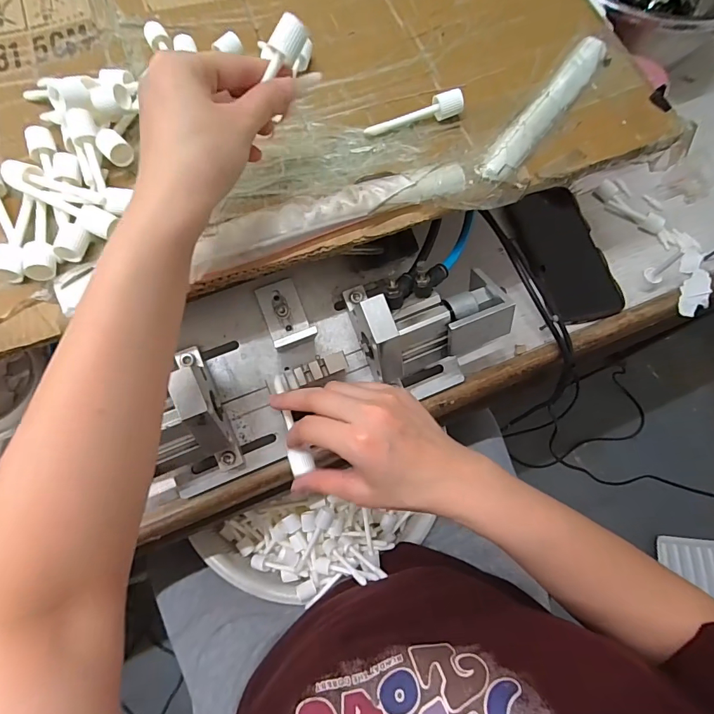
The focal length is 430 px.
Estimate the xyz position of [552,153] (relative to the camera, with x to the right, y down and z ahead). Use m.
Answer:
(0.159, -0.166, 0.346)

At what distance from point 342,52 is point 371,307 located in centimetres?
24.3

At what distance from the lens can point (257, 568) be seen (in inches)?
20.97

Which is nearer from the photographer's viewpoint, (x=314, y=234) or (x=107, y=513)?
(x=107, y=513)

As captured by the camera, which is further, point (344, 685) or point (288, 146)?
point (288, 146)

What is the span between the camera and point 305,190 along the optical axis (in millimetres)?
333

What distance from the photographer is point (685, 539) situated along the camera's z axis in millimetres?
1071

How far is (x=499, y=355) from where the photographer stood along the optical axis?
1.458 ft

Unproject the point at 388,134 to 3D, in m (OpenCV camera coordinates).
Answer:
(0.026, -0.184, 0.353)

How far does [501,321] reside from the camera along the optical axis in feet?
1.20

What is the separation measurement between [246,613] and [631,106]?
0.63 meters

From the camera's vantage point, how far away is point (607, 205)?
0.51m

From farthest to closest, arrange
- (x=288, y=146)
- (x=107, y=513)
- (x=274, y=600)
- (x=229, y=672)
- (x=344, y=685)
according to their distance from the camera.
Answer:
(x=274, y=600)
(x=229, y=672)
(x=288, y=146)
(x=344, y=685)
(x=107, y=513)

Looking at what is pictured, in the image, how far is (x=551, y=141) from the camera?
347 mm

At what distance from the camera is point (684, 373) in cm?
144.2

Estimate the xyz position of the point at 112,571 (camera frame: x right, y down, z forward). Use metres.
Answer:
(-0.124, 0.108, 0.216)

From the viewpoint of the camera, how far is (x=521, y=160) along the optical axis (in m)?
0.34

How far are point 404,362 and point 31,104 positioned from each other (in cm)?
37.6

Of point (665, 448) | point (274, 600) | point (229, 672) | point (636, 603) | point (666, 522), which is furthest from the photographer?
point (665, 448)

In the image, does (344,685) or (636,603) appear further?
(636,603)

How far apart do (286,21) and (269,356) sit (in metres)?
0.24

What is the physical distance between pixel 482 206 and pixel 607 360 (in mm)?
863

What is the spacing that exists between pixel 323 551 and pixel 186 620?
193 mm
